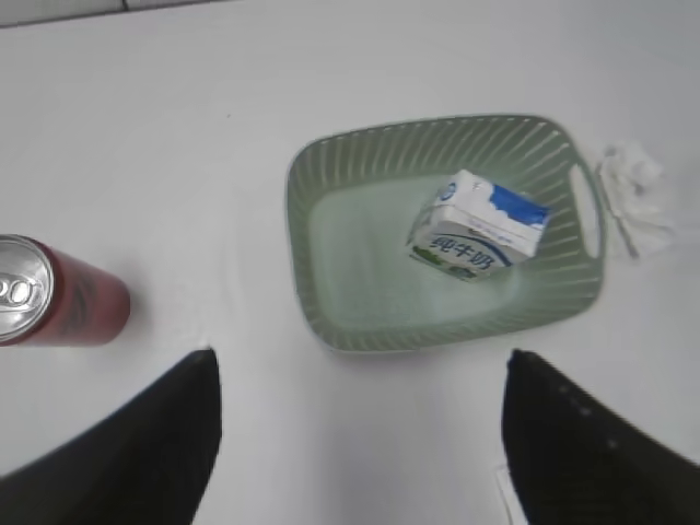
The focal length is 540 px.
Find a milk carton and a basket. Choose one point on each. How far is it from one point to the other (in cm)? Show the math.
Milk carton: at (479, 229), depth ~ 35.1 cm
Basket: at (358, 185), depth ~ 45.8 cm
Offset in the image plane ~ 8.8 cm
Depth offset = 45.8 - 35.1 = 10.7 cm
Total distance = sqrt(offset in the image plane**2 + depth offset**2) = sqrt(8.8**2 + 10.7**2) = 13.9 cm
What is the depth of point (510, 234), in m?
0.354
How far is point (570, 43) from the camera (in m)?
0.513
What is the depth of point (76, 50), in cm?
46.9
